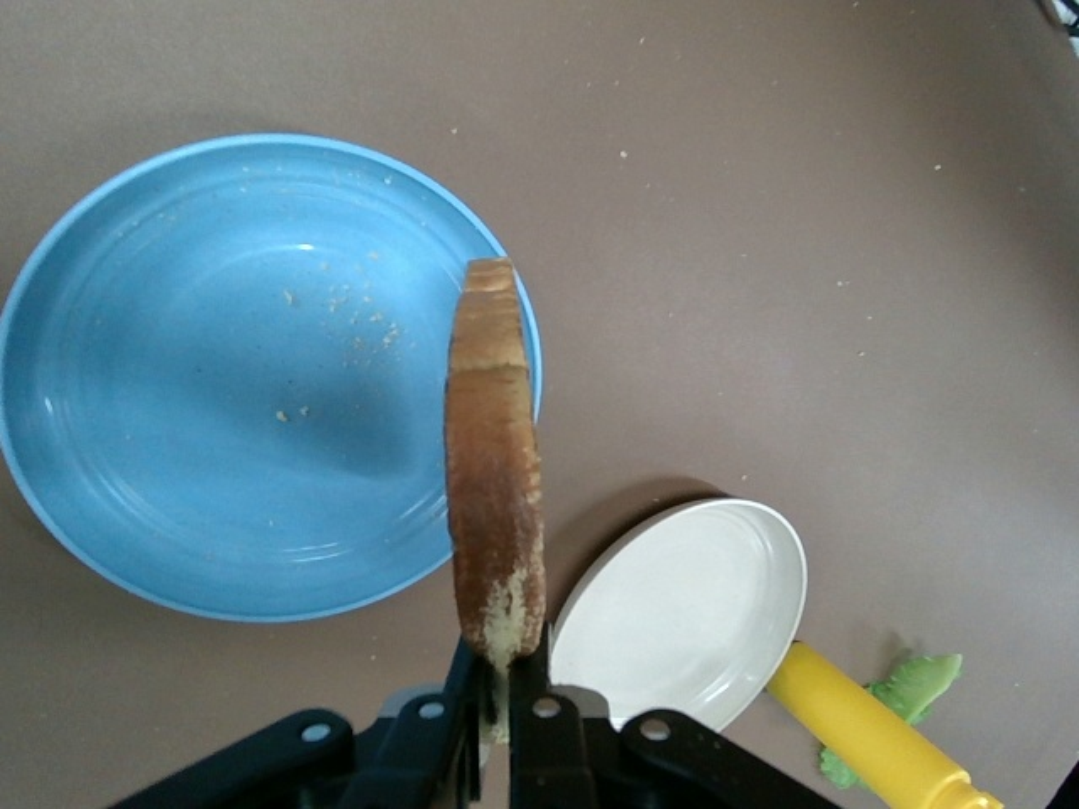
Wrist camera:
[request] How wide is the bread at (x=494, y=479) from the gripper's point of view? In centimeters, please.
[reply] 1.7 centimeters.
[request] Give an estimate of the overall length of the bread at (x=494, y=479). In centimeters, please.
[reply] 10.2 centimeters.
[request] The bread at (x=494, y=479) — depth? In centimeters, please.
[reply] 11.6 centimeters.
